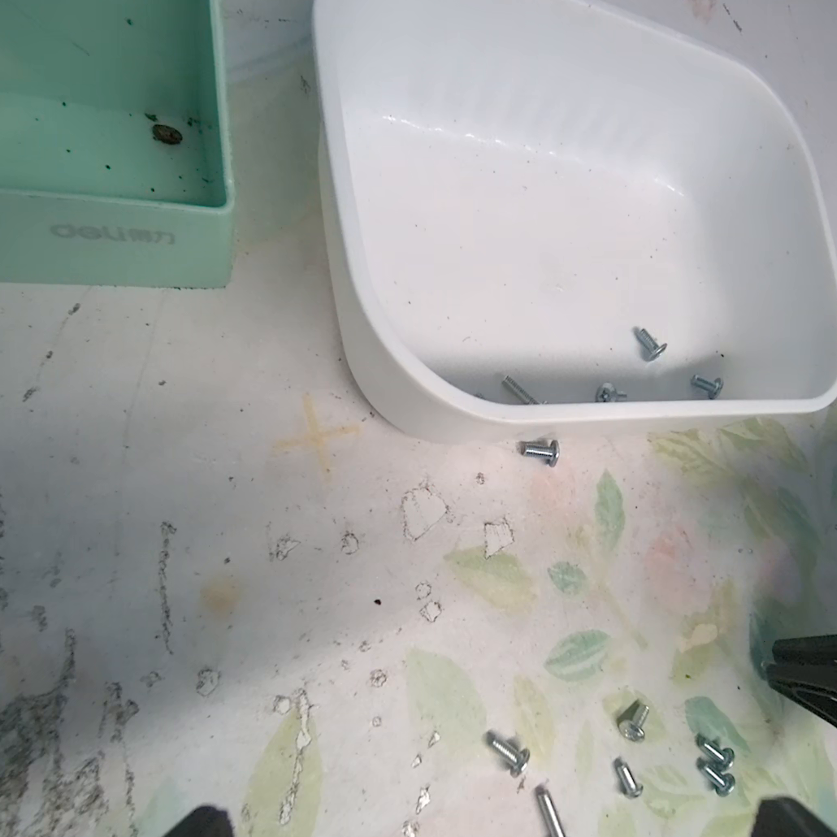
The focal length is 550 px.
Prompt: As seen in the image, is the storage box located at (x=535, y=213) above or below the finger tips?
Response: above

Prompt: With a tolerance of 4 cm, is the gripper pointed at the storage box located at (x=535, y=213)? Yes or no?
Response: no

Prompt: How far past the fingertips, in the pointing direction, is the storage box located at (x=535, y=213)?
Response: about 9.5 in

